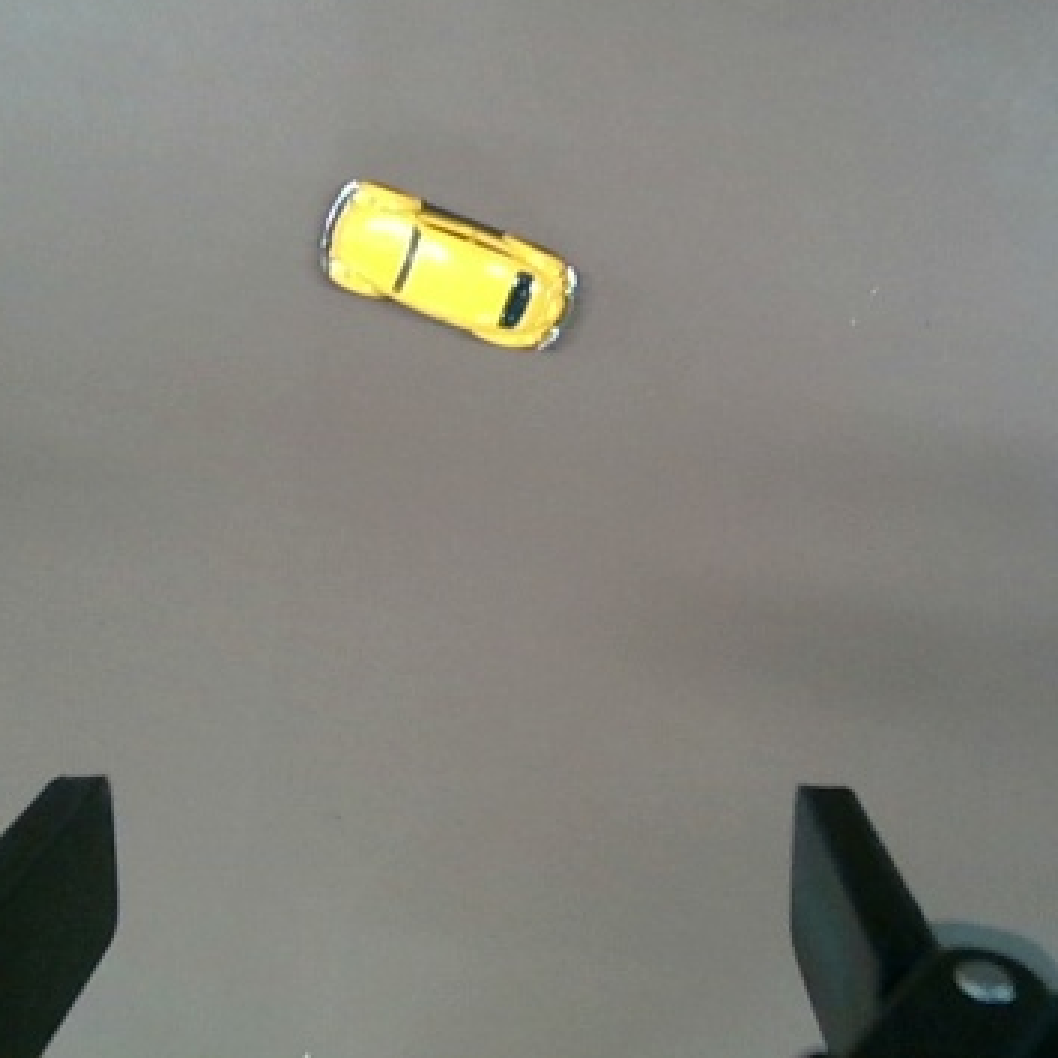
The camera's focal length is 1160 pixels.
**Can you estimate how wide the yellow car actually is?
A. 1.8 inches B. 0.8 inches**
A

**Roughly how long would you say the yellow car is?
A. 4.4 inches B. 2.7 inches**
A

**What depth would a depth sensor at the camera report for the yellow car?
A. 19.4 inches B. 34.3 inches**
A

